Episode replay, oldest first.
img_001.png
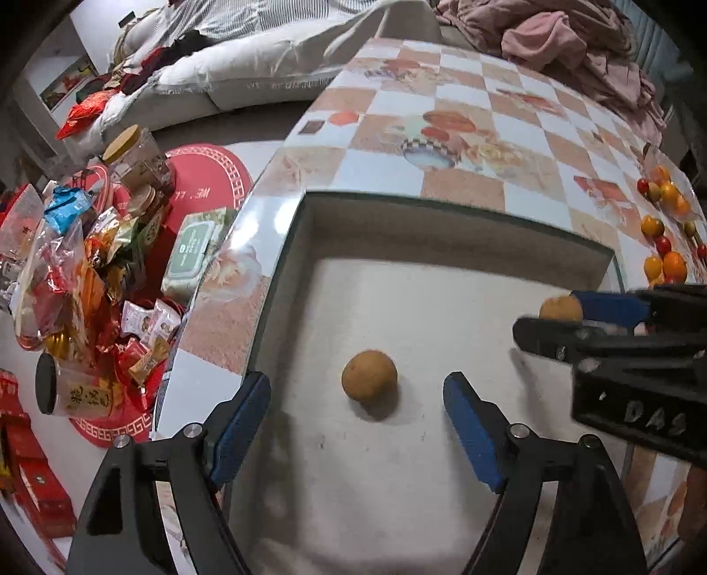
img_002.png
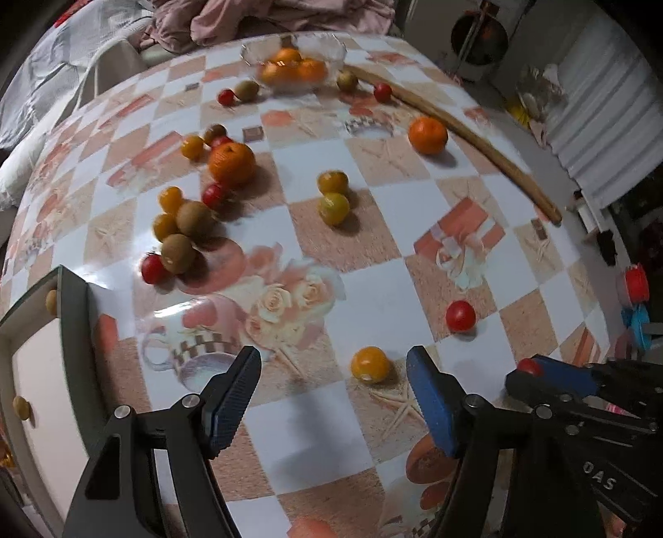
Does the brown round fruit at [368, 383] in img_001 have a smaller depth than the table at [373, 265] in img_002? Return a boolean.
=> True
